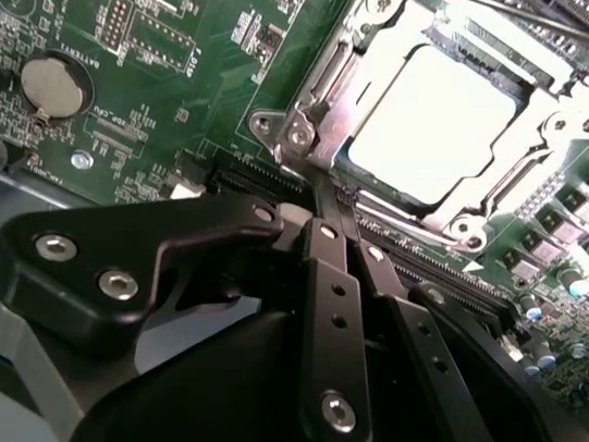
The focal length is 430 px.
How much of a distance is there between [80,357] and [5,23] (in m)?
0.12

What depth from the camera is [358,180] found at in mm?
159

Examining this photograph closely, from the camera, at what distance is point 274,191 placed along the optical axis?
15.9 centimetres

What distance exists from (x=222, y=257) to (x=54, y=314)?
4.4cm

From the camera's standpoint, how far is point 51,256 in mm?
69

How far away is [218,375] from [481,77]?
0.11 metres

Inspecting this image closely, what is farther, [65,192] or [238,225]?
[65,192]

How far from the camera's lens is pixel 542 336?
0.20 meters

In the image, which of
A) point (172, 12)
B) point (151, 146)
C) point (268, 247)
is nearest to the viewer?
point (268, 247)

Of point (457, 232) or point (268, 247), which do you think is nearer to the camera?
point (268, 247)

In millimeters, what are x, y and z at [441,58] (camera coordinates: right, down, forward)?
(43, -48, 127)

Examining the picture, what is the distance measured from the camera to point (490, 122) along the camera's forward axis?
0.14 m

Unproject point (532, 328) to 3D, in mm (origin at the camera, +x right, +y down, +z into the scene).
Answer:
(108, 48, 193)

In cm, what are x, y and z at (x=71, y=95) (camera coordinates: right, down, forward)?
(-7.4, -4.1, 14.1)

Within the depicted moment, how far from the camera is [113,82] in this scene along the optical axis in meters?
0.14

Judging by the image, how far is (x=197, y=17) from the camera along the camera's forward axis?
0.13 metres

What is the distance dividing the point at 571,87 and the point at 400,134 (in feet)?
0.18

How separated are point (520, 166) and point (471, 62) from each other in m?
0.04

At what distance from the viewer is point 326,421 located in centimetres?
6.0

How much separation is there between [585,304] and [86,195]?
21.3 cm

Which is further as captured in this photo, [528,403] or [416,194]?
[416,194]

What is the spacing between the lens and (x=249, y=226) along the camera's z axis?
10.3 cm

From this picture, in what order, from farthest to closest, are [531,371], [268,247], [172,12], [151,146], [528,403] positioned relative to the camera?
[531,371], [151,146], [172,12], [268,247], [528,403]
